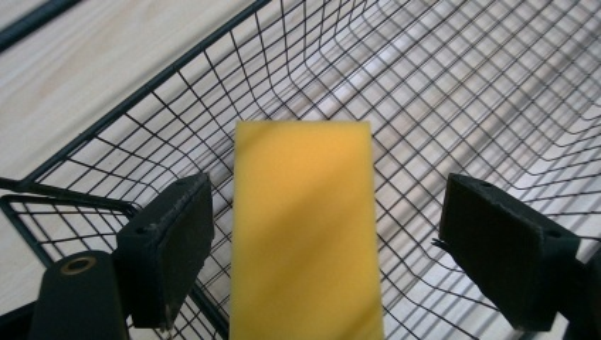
From the lens, the point at x=54, y=165 is about 4.2 inches away.
The point at x=406, y=255 is at a depth of 6.9 inches.
The distance from the camera to the point at x=65, y=77 is 7.6 inches.
The point at x=542, y=167 appears at a camera distance of 7.3 inches.
The camera is separated from the point at x=36, y=155 by 7.2 inches.
Seen from the camera, the point at x=48, y=70 lies at a depth of 7.7 inches.
Relative to the camera, the point at x=162, y=213 sits at a depth of 2.8 inches.
The point at x=48, y=70 and the point at x=54, y=165 sit about 5.1 inches from each other.
